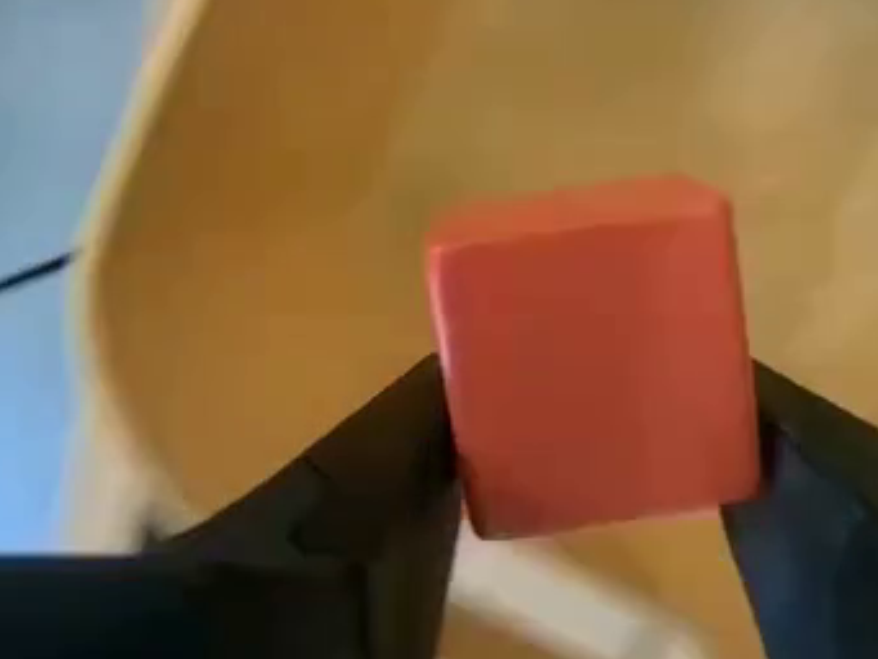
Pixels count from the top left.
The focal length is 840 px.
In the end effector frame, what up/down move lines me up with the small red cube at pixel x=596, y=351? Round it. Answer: 2 centimeters up
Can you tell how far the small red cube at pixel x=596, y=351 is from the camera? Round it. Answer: ~8 centimeters
